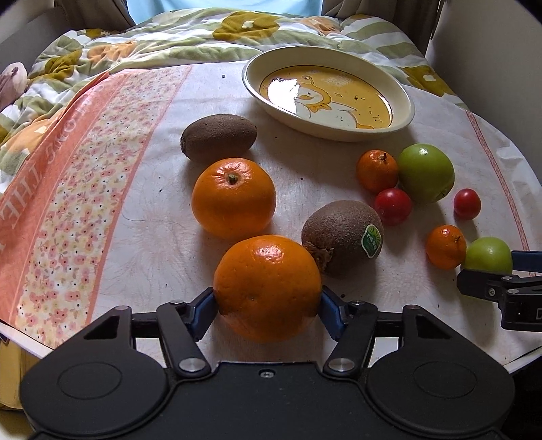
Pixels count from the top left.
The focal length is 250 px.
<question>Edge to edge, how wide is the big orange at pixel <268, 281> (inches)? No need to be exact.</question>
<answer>Approximately 2 inches</answer>
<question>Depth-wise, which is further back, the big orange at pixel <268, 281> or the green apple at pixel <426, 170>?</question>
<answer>The green apple</answer>
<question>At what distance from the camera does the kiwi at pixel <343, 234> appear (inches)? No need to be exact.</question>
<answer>Approximately 6 inches</answer>
